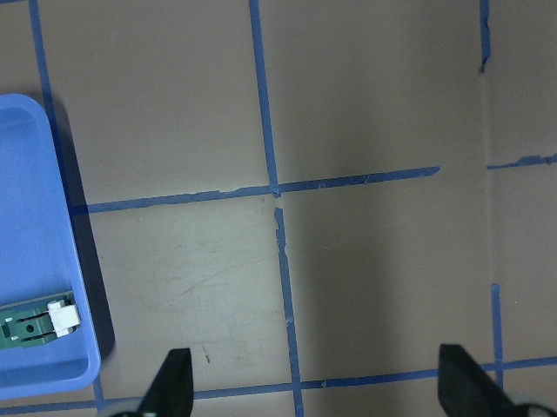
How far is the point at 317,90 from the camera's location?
44.1 centimetres

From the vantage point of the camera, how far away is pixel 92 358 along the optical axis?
1.471 ft

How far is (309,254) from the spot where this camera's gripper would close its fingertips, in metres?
0.304

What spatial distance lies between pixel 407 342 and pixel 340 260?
128 mm

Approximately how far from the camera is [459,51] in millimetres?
433

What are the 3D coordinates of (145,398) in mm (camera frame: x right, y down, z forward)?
(-38, 53, 113)

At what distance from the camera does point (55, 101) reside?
44.7 centimetres

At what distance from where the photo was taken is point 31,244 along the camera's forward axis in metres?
0.467

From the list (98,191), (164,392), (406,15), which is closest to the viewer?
(164,392)

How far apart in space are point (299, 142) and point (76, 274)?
28.5 centimetres

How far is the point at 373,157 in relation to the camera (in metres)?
0.449

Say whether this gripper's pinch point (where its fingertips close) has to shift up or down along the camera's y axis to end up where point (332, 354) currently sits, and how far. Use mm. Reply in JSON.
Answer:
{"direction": "down", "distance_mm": 115}

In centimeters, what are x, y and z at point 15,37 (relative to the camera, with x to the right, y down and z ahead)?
(-29.1, -18.9, 43.9)

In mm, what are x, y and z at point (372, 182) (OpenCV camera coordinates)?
(102, -31, 452)

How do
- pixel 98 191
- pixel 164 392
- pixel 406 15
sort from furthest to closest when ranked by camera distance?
pixel 98 191 > pixel 406 15 > pixel 164 392

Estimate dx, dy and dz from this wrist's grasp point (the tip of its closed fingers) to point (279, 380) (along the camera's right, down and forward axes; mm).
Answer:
(-14, 147, 323)

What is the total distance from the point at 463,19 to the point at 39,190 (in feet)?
1.654

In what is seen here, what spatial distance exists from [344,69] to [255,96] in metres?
0.101

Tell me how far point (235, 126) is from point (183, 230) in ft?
0.436

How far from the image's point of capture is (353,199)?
1.493ft

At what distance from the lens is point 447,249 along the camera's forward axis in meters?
0.460

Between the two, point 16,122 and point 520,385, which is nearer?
point 16,122

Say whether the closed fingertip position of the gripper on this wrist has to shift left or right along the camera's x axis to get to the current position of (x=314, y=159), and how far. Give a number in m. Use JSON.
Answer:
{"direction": "right", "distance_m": 0.025}

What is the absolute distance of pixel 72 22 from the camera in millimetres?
436

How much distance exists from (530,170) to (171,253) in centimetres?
41.6

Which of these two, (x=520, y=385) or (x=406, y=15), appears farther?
(x=520, y=385)

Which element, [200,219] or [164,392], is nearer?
[164,392]
